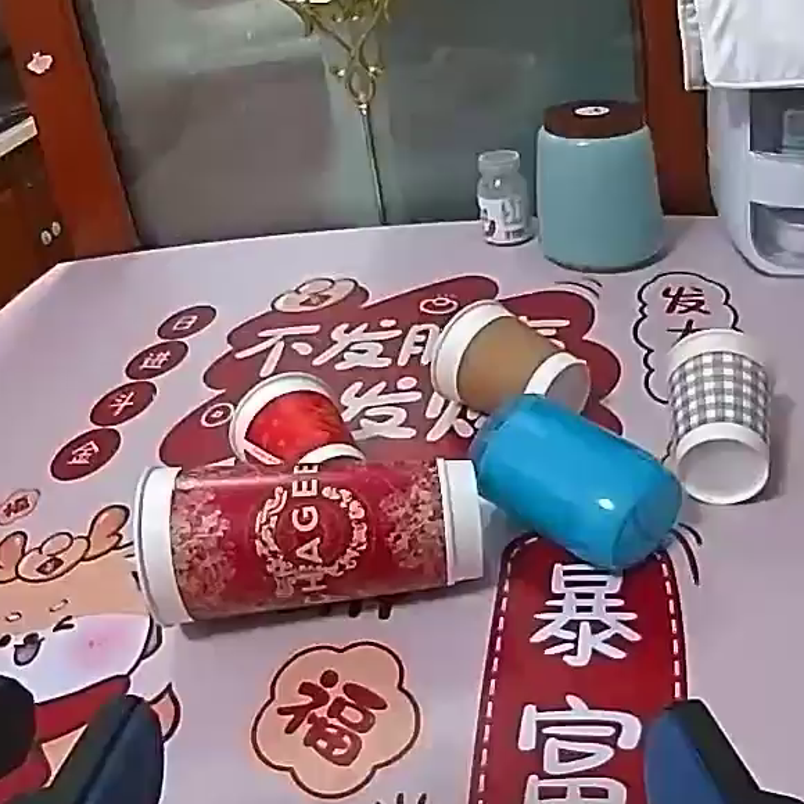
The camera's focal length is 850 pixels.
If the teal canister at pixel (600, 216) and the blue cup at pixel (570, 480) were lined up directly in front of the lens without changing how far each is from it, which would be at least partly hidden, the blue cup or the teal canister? the teal canister
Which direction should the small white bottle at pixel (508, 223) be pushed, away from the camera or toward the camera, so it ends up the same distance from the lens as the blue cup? toward the camera
